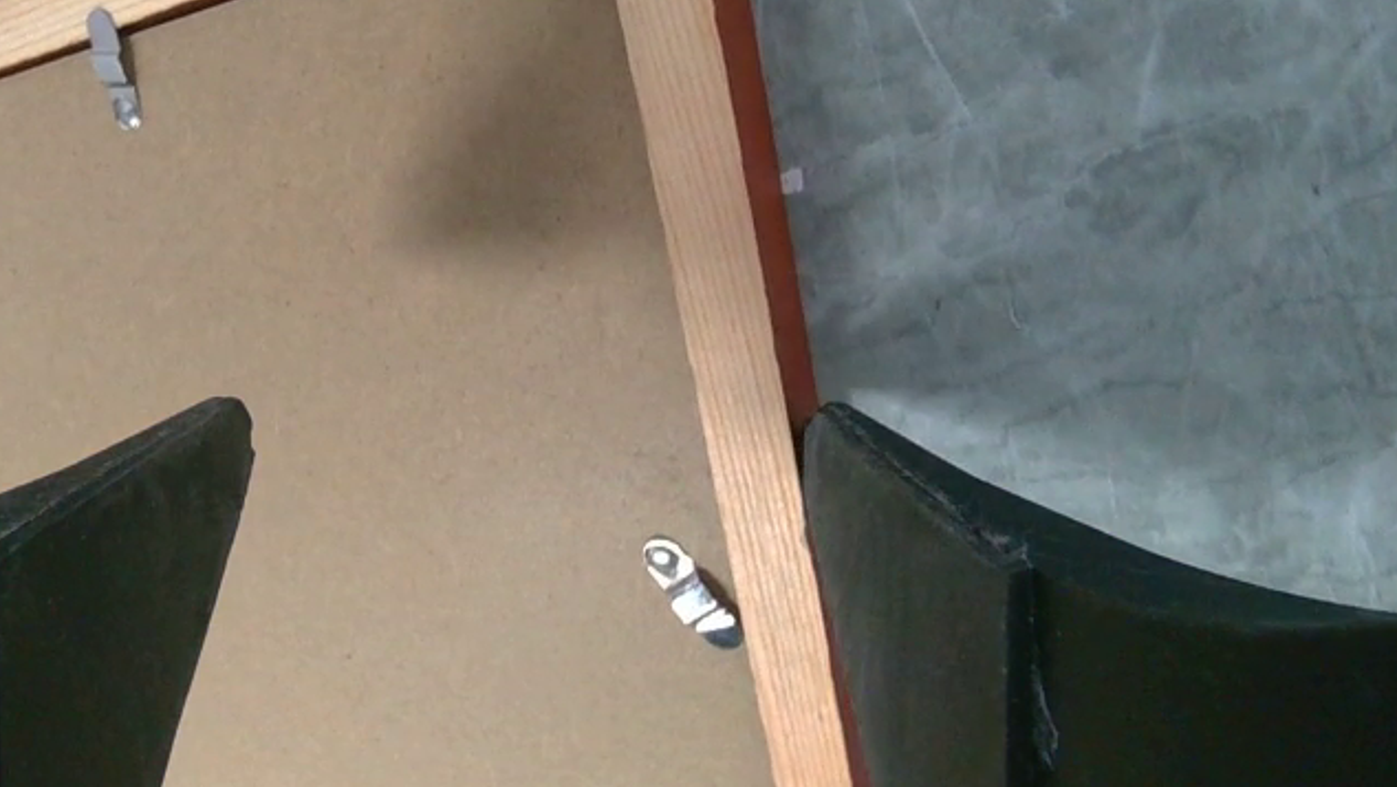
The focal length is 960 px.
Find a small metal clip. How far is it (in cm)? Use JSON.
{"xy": [106, 40], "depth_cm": 19.0}
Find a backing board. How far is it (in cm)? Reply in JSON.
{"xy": [360, 250], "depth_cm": 18.3}
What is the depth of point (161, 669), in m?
0.117
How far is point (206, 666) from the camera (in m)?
0.250
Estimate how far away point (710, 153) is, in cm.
14.1
